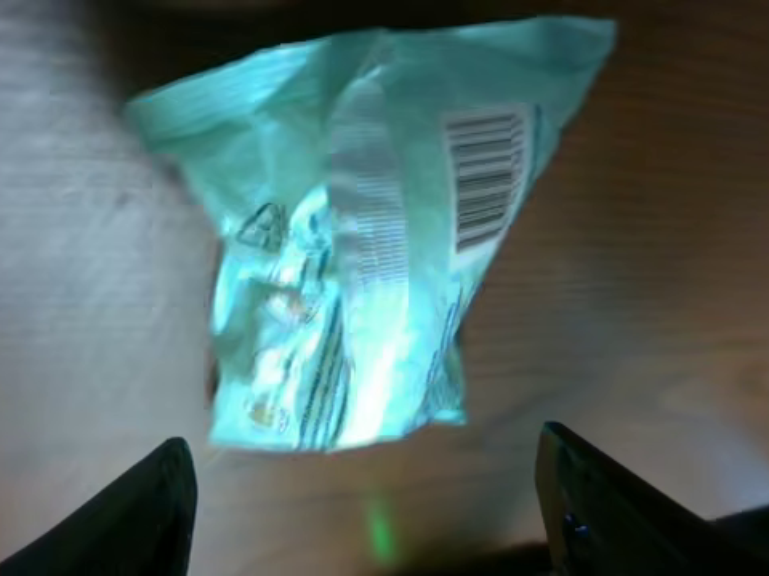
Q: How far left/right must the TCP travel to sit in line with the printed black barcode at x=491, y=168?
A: 2.7 cm to the right.
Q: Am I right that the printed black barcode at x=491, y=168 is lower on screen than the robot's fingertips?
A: No.
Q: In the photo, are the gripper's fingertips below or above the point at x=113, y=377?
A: Below.
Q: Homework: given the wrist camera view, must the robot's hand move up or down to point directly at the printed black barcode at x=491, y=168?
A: Up.
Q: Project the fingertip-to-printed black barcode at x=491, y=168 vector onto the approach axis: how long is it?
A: 2.9 cm.
